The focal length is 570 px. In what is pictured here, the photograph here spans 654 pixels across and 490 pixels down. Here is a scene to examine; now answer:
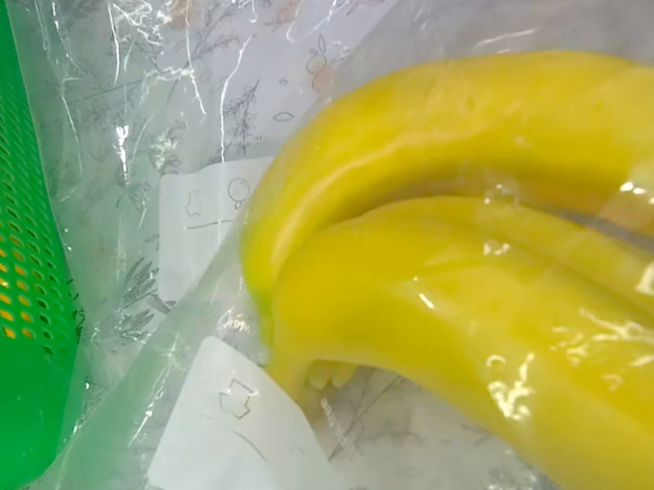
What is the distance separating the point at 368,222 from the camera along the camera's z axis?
0.148m

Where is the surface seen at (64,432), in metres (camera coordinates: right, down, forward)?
(-0.117, 0.078, 0.241)

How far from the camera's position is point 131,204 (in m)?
0.287

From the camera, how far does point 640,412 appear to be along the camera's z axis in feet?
0.357

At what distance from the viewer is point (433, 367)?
0.429ft

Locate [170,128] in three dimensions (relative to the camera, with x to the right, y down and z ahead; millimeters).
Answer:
(-81, -55, 294)

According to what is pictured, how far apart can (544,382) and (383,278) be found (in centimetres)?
4.1

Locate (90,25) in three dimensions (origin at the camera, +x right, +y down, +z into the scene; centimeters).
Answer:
(-14.5, -12.3, 34.9)

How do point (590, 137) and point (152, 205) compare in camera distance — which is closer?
point (590, 137)

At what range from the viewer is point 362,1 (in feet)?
0.891

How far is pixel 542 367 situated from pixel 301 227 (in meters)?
0.077

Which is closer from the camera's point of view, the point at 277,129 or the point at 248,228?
the point at 248,228

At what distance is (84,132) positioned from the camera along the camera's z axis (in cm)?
32.0

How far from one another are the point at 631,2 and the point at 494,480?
167 mm

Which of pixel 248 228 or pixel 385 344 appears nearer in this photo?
pixel 385 344

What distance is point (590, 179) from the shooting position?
0.149 meters

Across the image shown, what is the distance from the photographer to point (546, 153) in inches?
5.94

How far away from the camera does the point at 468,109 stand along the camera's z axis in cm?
15.7

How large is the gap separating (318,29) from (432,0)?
5.3cm

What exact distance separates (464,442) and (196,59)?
22.1cm

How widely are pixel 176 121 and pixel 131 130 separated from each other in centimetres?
3.0

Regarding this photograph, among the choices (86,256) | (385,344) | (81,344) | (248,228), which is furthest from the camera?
(86,256)

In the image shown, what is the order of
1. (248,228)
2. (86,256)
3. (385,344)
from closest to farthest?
(385,344) → (248,228) → (86,256)
